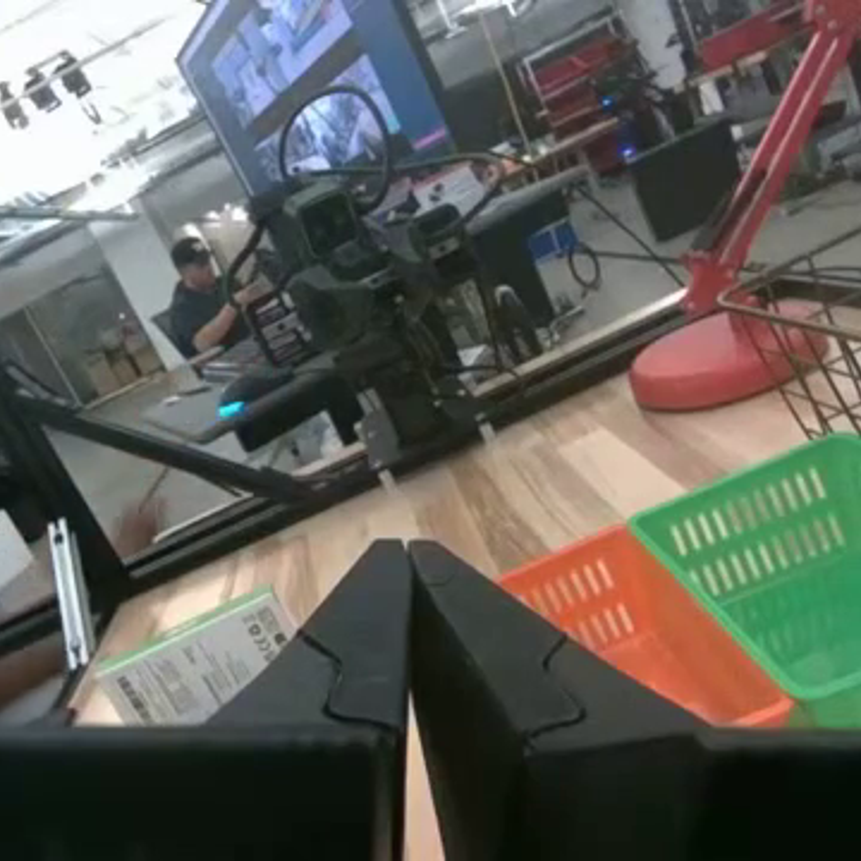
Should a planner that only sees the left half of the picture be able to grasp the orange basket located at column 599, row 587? no
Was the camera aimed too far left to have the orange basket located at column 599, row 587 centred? yes
